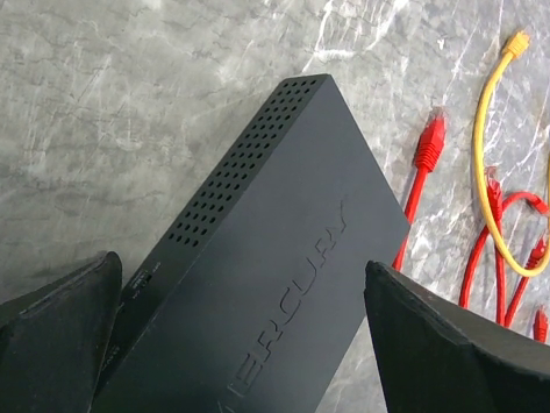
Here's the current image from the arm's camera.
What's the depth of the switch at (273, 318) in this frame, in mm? 170 mm.
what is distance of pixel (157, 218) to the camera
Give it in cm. 16.2 cm.
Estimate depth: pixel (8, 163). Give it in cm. 12.6 cm.
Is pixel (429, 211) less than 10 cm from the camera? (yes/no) No.
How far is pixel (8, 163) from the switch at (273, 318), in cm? 10.3 cm.
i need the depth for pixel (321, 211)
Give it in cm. 18.4 cm.
